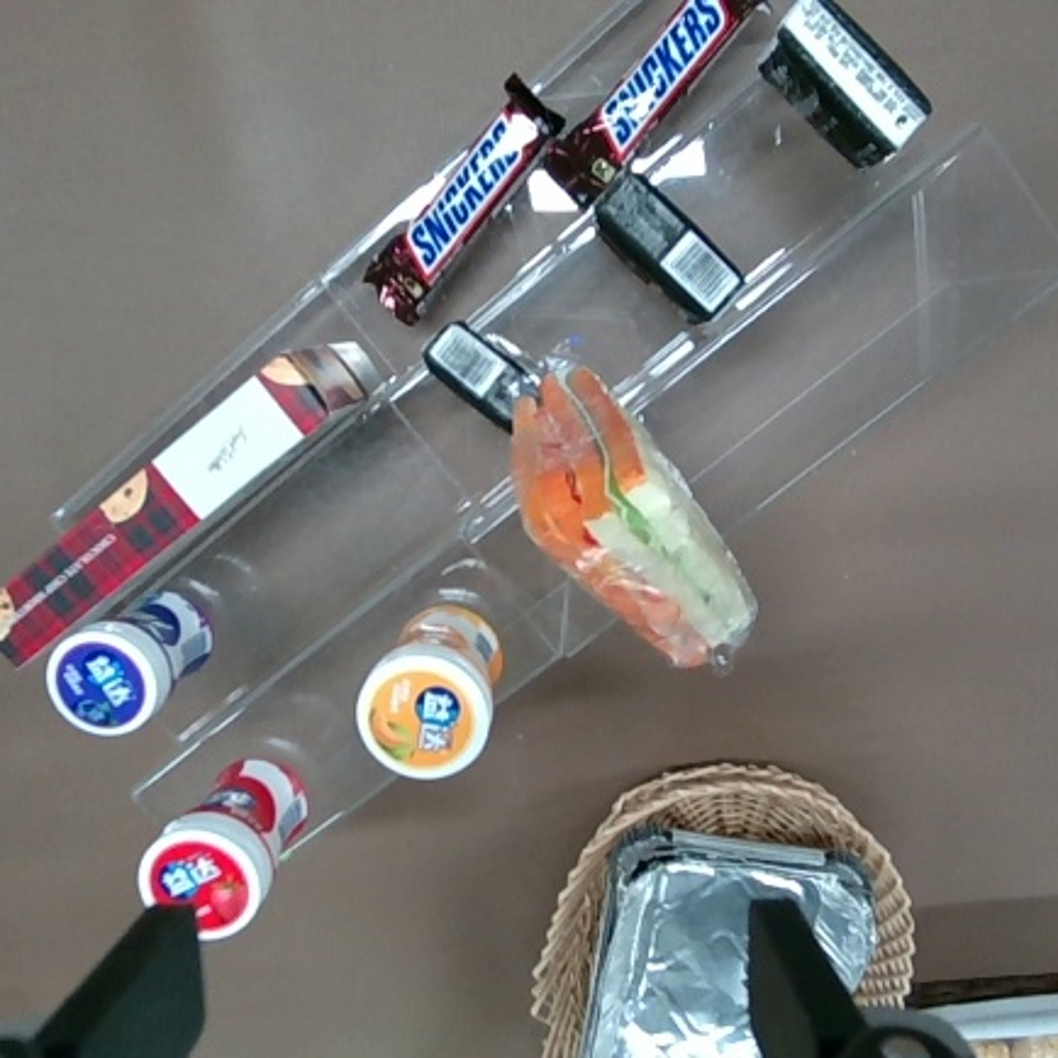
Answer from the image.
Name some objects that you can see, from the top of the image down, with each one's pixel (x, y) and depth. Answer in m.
1. chocolate bar: [854, 96]; 0.397 m
2. chocolate bar: [588, 157]; 0.502 m
3. chocolate bar: [639, 225]; 0.417 m
4. chocolate bar: [413, 262]; 0.519 m
5. chocolate bar: [491, 376]; 0.436 m
6. packaged food: [596, 493]; 0.340 m
7. packaged food: [113, 676]; 0.453 m
8. packaged food: [425, 710]; 0.383 m
9. packaged food: [220, 859]; 0.406 m

